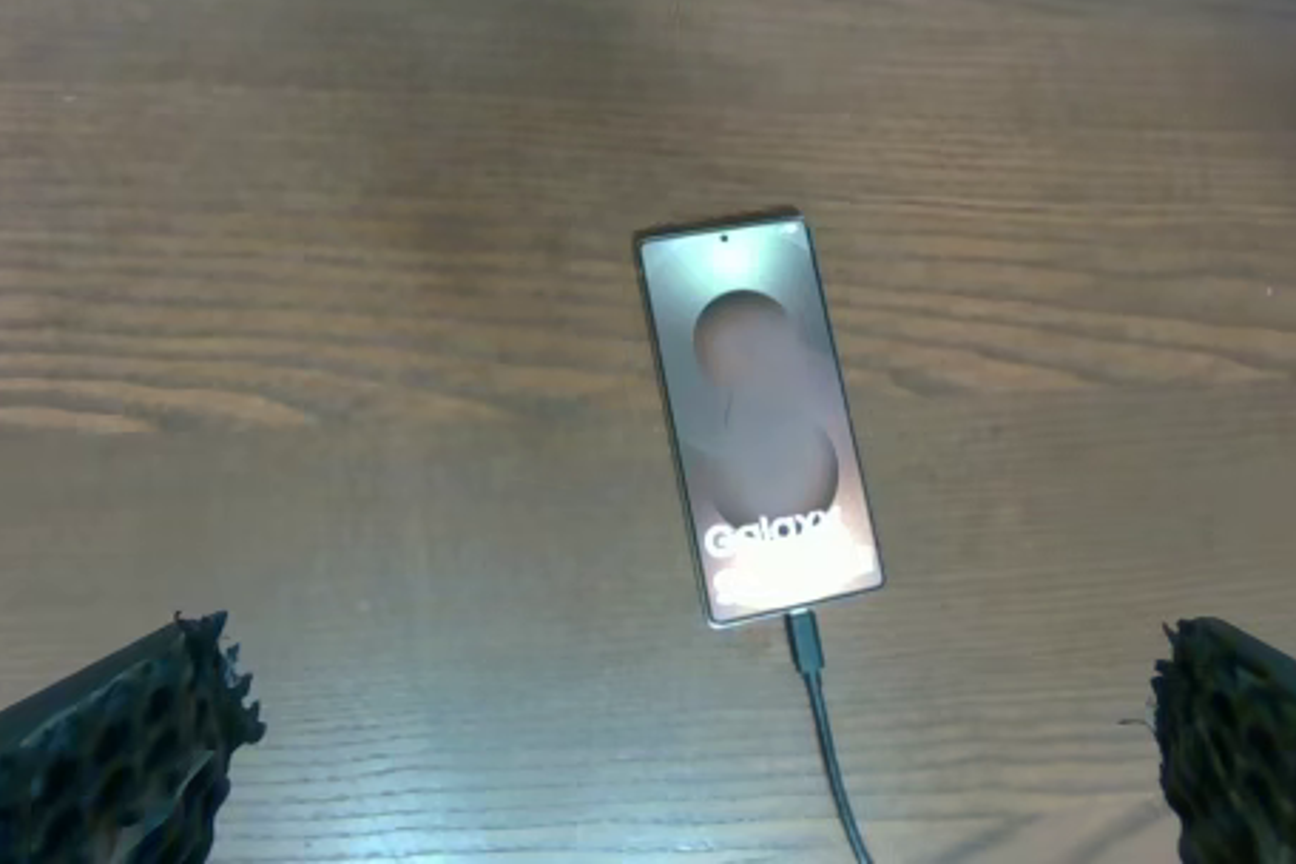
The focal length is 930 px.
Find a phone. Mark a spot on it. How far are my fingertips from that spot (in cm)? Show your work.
Where the fingertips would meet: pixel (666, 680), depth ≈ 9.5 cm
Phone: pixel (734, 297), depth ≈ 39.1 cm
Ahead = object depth - fingertip depth = 39.1 - 9.5 = 29.6 cm
Right of the fingertips ≈ 2.6 cm
Down from the fingertips ≈ -5.8 cm
Straight-line distance = sqrt(ahead^2 + right^2 + down^2) = sqrt(29.6^2 + 2.6^2 + (-5.8)^2) = 30.3 cm
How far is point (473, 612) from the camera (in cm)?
35.9
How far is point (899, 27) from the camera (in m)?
0.442
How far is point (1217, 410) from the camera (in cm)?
43.6
